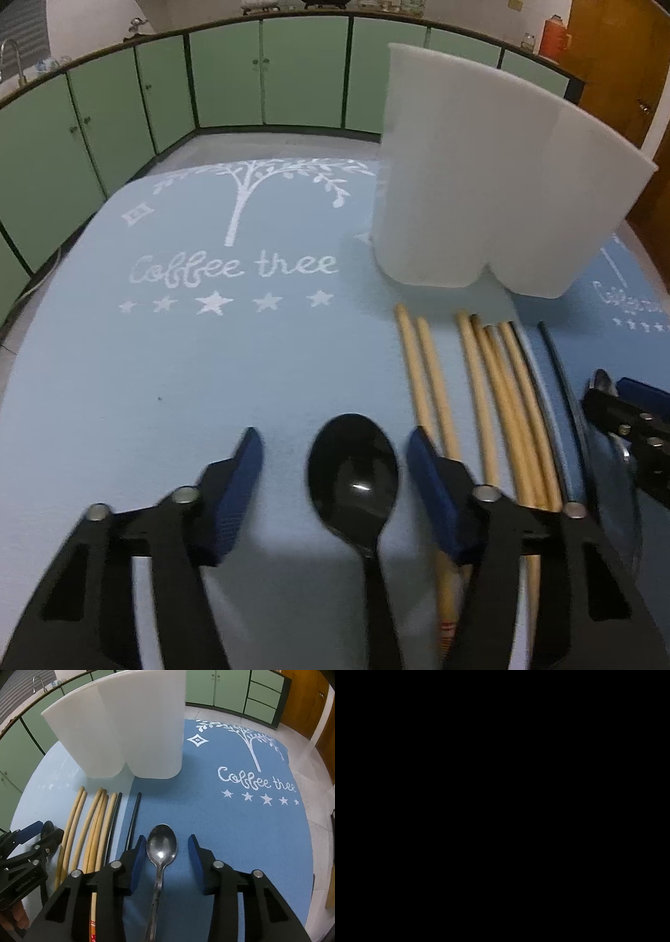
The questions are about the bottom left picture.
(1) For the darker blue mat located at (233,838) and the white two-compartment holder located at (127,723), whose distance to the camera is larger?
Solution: The darker blue mat.
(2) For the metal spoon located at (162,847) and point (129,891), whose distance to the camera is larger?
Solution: The metal spoon located at (162,847).
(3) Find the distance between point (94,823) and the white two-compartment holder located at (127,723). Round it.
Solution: 11 centimetres.
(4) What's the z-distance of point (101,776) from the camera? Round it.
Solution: 17 centimetres.
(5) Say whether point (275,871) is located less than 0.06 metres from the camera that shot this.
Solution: No.
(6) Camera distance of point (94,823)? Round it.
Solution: 14 centimetres.
